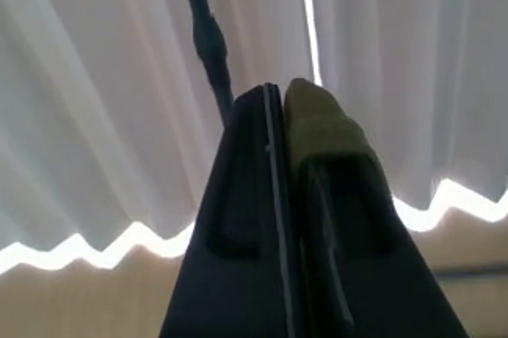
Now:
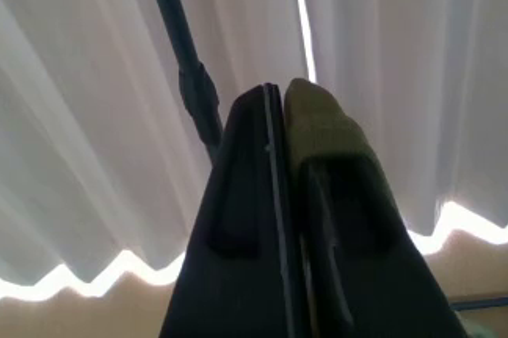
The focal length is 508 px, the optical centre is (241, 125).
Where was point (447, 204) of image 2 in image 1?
[443, 181]
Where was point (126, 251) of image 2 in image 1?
[137, 222]
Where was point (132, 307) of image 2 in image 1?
[141, 279]
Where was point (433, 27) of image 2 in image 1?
[427, 3]
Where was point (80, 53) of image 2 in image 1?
[101, 22]
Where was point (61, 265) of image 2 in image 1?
[76, 234]
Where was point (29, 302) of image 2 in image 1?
[44, 270]
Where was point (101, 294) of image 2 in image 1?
[112, 266]
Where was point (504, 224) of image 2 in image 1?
[496, 200]
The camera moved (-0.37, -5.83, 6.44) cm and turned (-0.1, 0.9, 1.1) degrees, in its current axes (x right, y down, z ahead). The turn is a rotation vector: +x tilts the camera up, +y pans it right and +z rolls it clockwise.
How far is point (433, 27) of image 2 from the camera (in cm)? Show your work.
In image 1: (427, 3)
Lens distortion: small
Corrected for the turn = (427, 3) rotated by (0.1, -0.9, -1.1) degrees = (416, -1)
Parallax in y = -1 - 27 = -28 px
Pixels from centre = -1 - 125 = -126 px
Depth = (focal length * move down - pixels from centre * move ahead) / parallax = (508 * (-5.83) - (-126) * 6.44) / (-28) = (-2961.64 - (-811.44)) / (-28) = -2150.2 / (-28) = 76.8 cm
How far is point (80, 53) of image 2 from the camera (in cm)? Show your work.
In image 1: (101, 22)
Lens distortion: small
Corrected for the turn = (101, 22) rotated by (0.1, -0.9, -1.1) degrees = (90, 23)
Parallax in y = 23 - 53 = -30 px
Pixels from centre = 23 - 125 = -102 px
Depth = (focal length * move down - pixels from centre * move ahead) / parallax = (508 * (-5.83) - (-102) * 6.44) / (-30) = (-2961.64 - (-656.88)) / (-30) = -2304.76 / (-30) = 76.8 cm
